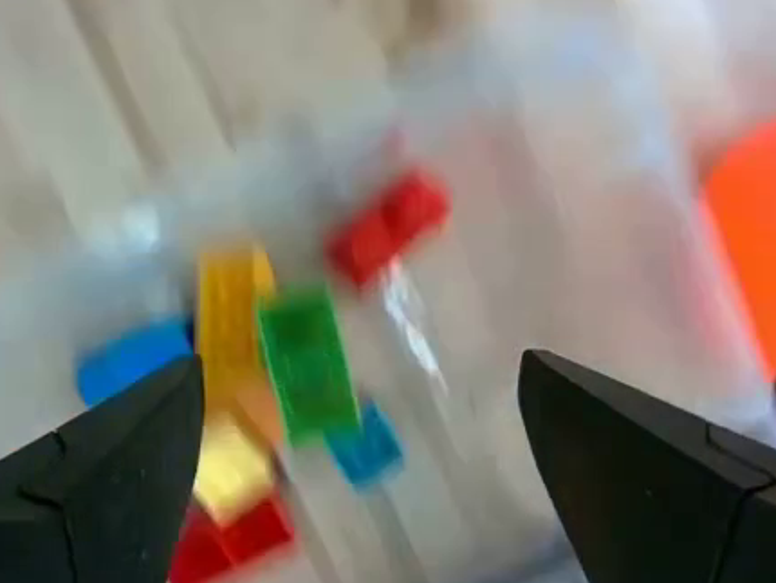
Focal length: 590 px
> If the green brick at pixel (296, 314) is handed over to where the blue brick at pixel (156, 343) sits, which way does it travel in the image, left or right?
Left.
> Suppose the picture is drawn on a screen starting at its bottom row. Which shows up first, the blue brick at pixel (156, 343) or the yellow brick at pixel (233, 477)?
The yellow brick.
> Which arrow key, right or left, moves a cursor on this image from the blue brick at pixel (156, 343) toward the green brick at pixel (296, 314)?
Right.
